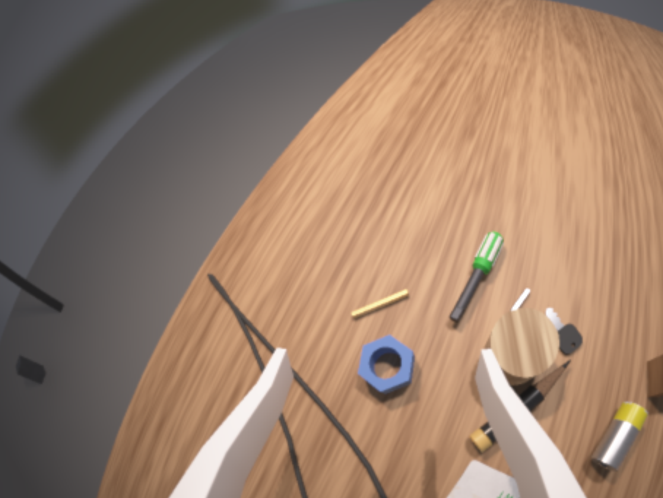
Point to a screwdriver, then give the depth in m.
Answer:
(479, 269), 0.239 m

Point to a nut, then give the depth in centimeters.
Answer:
[376, 354], 23.4 centimeters

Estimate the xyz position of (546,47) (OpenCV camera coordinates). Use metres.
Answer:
(0.402, -0.400, 0.418)

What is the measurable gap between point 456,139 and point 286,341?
0.297 m

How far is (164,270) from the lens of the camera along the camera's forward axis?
5.504 ft

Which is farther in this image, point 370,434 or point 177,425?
point 177,425

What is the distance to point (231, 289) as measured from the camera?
1.079 ft

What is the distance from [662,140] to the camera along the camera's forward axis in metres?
0.239

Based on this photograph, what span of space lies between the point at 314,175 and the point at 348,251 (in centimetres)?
12.5

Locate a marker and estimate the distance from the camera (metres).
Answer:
(527, 399), 0.172 metres

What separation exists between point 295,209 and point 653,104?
594mm

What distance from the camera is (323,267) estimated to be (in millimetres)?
306

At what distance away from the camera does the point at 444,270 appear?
264 millimetres

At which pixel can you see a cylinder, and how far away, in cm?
(523, 343), 17.1 cm

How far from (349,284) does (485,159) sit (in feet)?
0.677

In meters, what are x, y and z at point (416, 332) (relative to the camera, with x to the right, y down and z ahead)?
(0.068, 0.069, 0.244)

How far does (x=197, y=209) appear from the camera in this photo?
1.863 meters

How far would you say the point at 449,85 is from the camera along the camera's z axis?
1.350ft

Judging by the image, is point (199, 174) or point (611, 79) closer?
point (611, 79)

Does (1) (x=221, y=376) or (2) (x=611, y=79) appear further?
(2) (x=611, y=79)

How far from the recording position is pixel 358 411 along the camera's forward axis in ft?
0.739
